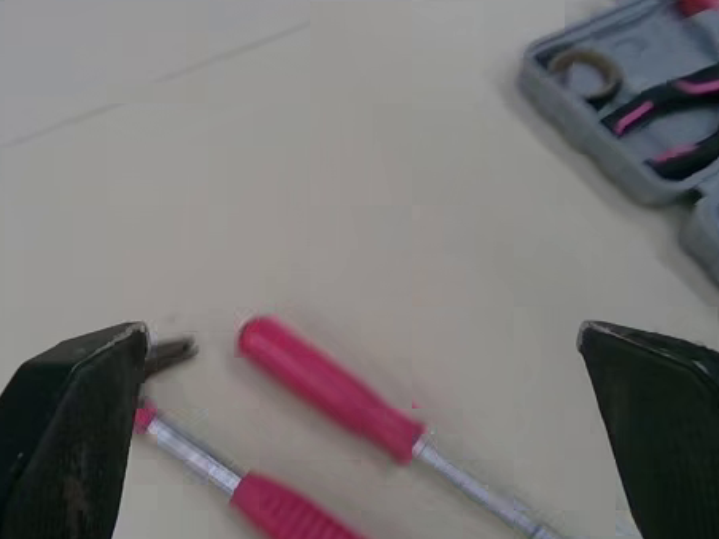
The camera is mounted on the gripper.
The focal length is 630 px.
[request] In three-dimensional space, how far apart are pixel <221, 479> and pixel <703, 318>?
[reply] Estimated: 23.1 cm.
[request] Which sits closer to the camera, pixel <110, 477> or pixel <703, 318>, in this frame?
[reply] Pixel <110, 477> sits closer.
[request] Can you tell how far pixel <221, 479> is from the camera?
[reply] That's 24.9 cm.
[request] Report the point-to-point distance between pixel <291, 528> and pixel <662, 463>.
[reply] Estimated: 17.1 cm.
[request] Which one is deeper in the image, pixel <676, 167> or pixel <291, 528>?
[reply] Pixel <676, 167> lies farther out.
[request] In the actual world, pixel <676, 167> is how far from pixel <226, 480>?
[reply] Estimated: 26.7 cm.
